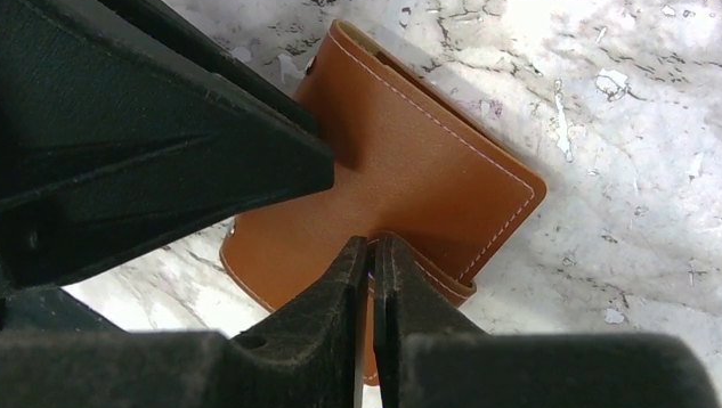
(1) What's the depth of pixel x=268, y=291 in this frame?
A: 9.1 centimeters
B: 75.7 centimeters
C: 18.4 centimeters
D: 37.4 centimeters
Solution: C
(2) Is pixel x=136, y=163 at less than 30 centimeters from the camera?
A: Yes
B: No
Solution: A
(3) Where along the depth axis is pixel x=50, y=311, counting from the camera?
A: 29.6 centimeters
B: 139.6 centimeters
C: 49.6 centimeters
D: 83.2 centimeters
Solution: A
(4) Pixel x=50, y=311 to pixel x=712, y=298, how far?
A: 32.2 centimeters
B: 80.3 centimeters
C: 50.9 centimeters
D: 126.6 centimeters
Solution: A
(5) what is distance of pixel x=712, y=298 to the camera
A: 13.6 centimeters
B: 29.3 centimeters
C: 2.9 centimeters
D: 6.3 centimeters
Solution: A
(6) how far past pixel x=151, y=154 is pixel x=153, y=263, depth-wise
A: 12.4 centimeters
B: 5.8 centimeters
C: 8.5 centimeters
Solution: A
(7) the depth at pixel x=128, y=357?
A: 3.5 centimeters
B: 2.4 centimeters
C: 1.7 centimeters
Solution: A
